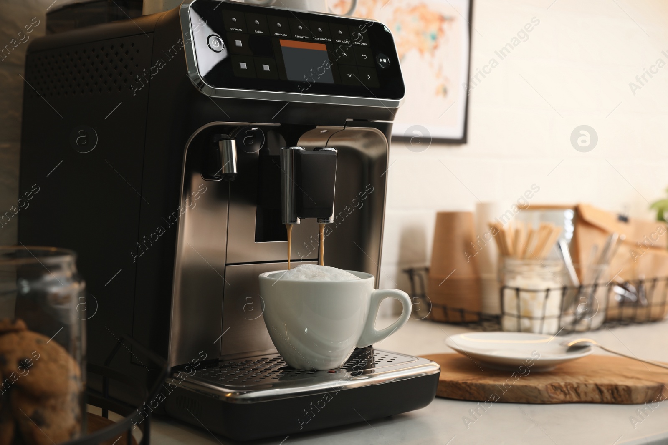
Where along the depth axis is the white ceramic cup at column 325, row 317, counting from the camera?
Options: 380 millimetres | 1588 millimetres | 777 millimetres
Answer: 777 millimetres
Looking at the picture, what's the actual width of the glass jar at column 532, row 295?
Options: 74 millimetres | 113 millimetres
Answer: 74 millimetres
Which object is longer along its longest side, the white saucer at column 515, row 350 or the drip tray at column 300, row 381?
Options: the white saucer | the drip tray
Answer: the drip tray
Roughly how long would you say the white ceramic cup at column 325, row 317 is?
Options: 193 millimetres | 324 millimetres | 115 millimetres
Answer: 115 millimetres
Compute the depth of the white saucer at column 515, row 350 in camera coordinates.
Options: 1937 millimetres | 984 millimetres
Answer: 984 millimetres
